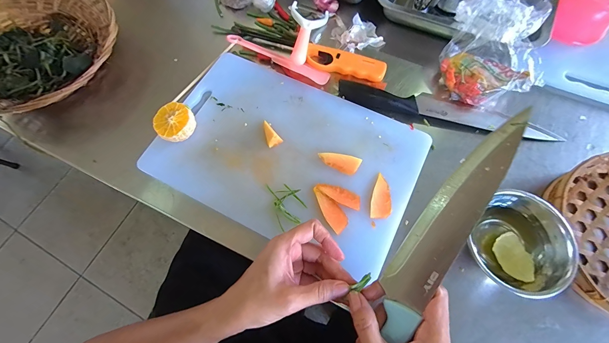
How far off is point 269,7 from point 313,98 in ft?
0.67

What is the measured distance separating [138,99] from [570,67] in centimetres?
70.2

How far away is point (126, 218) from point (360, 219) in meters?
1.22

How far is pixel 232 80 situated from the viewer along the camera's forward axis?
0.44 meters

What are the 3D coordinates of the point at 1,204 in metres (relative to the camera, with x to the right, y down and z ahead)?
(-1.407, 0.155, 1.283)

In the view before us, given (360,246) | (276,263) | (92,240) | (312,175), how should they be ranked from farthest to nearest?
(92,240), (312,175), (360,246), (276,263)

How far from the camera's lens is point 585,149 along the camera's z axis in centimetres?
38.2

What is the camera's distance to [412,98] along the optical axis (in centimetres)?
40.9

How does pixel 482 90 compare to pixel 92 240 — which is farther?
pixel 92 240

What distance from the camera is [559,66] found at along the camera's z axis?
1.395 feet

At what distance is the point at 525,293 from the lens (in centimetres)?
28.5

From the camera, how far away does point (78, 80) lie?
0.39m

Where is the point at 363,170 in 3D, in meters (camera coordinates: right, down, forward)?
(0.079, -0.002, 0.371)

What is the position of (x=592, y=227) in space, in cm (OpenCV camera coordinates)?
(35.6, 6.9, 34.2)

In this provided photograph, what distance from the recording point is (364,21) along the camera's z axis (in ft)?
1.56

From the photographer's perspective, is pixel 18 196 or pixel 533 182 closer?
pixel 533 182

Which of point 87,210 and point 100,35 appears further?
point 87,210

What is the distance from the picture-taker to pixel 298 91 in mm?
420

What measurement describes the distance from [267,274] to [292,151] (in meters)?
0.18

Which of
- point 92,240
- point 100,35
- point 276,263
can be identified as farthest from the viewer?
point 92,240

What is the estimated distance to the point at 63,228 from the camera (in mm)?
1254

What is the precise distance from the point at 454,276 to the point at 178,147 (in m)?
0.40

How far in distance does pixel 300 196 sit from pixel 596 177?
38.7 centimetres
